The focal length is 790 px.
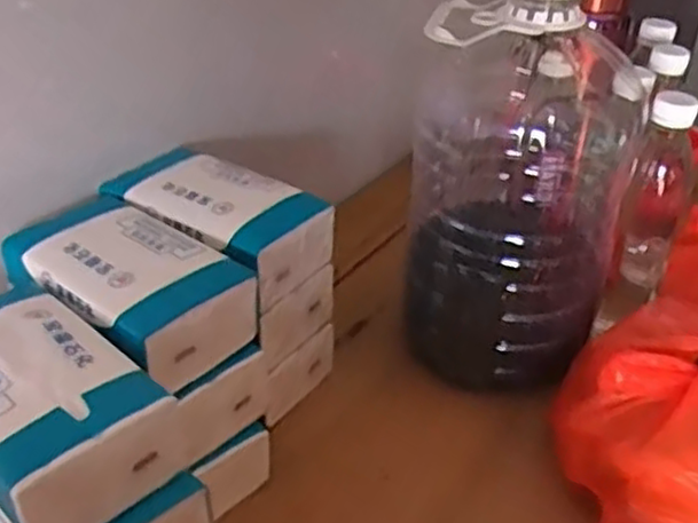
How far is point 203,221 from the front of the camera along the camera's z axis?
1.848 ft

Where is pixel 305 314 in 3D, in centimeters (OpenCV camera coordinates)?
(-3.3, 4.0, 60.8)

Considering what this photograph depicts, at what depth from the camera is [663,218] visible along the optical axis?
63.7cm

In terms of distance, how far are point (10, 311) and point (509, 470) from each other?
0.371 meters

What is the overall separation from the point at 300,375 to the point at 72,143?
25.1 centimetres

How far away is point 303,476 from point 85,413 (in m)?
0.228

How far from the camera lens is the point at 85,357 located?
0.433m

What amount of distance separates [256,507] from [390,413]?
14.0 centimetres

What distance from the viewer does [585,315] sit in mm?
644

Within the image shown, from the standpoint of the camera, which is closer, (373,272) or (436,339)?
(436,339)

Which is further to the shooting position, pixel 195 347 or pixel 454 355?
pixel 454 355

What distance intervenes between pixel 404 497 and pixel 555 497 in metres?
0.110

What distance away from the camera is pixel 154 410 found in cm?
40.8

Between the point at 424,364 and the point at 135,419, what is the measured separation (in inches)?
13.13

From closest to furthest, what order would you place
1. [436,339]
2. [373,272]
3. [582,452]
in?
1. [582,452]
2. [436,339]
3. [373,272]

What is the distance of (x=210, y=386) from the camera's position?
0.507 meters

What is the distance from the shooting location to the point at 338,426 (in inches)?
24.90

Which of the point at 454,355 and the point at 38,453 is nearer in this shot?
the point at 38,453

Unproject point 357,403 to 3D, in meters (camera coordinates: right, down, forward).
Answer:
(0.007, 0.117, 0.653)

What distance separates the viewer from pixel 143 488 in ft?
1.388

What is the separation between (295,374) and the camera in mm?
631

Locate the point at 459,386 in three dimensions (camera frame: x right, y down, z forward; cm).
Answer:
(9.3, 10.5, 66.9)

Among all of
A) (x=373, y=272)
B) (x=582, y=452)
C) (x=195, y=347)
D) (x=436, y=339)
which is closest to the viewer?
(x=195, y=347)
